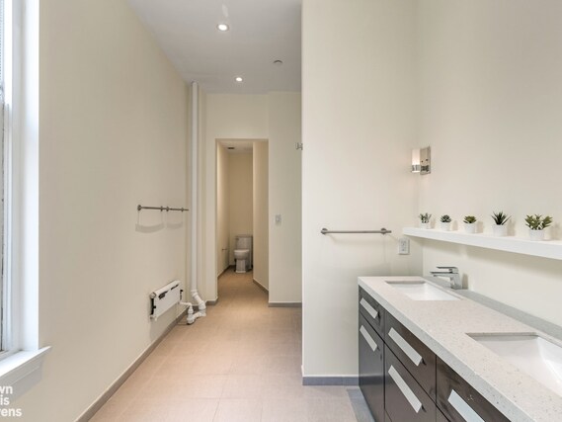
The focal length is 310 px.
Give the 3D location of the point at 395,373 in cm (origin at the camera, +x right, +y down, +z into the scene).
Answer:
(55, 77, 145)

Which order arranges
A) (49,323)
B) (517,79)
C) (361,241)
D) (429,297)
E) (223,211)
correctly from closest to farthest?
1. (517,79)
2. (49,323)
3. (429,297)
4. (361,241)
5. (223,211)

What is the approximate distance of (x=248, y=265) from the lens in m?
7.06

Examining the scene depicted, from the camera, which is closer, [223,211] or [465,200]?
[465,200]

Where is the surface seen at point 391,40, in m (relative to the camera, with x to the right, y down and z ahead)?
(0.86, -1.33, 2.36)

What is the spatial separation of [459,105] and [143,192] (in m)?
2.57

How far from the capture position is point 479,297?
5.30ft

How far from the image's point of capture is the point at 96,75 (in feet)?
6.89

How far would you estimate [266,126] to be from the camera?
14.7 feet

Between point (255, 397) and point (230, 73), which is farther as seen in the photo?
point (230, 73)

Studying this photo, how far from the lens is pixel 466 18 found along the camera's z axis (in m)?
1.78

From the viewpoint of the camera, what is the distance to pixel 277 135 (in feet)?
14.2

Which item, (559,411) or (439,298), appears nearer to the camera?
(559,411)

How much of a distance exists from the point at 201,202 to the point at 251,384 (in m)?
2.62

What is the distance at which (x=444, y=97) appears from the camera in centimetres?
200

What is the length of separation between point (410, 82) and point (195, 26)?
197 centimetres

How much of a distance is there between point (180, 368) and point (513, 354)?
2444 mm

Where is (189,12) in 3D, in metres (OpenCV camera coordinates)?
(-0.77, -1.68, 2.65)

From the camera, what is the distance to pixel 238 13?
8.65 ft

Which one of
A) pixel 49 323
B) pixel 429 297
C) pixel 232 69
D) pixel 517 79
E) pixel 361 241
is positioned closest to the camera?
pixel 517 79

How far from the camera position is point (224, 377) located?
2483 millimetres

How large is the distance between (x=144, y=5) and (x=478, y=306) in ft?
10.5

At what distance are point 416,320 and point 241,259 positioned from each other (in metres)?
5.75
